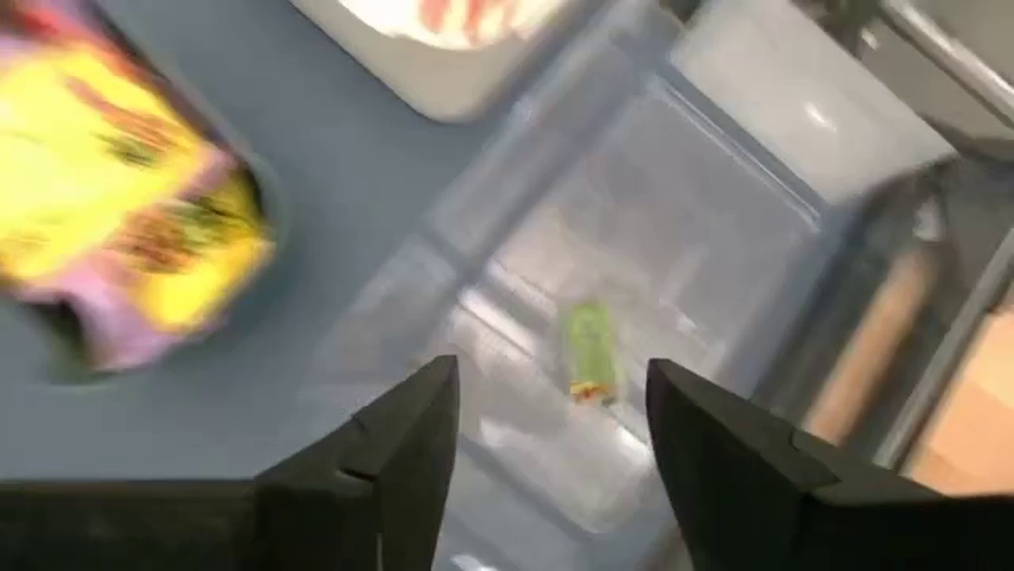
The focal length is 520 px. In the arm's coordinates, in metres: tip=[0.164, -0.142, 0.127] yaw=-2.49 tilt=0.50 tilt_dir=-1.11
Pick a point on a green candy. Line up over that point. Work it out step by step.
Green candy: pixel (587, 349)
Where the gripper would land: (505, 366)
Error right in the image ≈ 0.039 m
Error up in the image ≈ 0.008 m
Image right, in the arm's axes = (cos(yaw), sin(yaw)) = (cos(-2.49), sin(-2.49)) = (-0.795, -0.606)
Image up, in the arm's axes = (-sin(yaw), cos(yaw)) = (0.606, -0.795)
Move = error right × image right + error up × image up = 0.039 × (-0.795, -0.606) + 0.008 × (0.606, -0.795) = (-0.026, -0.030) m
Target = tip + move = (0.164, -0.142) + (-0.026, -0.030) = (0.138, -0.172) m
Distance to move = √((-0.026)² + (-0.030)²) = 0.040 m
Lined up before moving (within 0.02 m)? 0.040 ≥ 0.02, so no
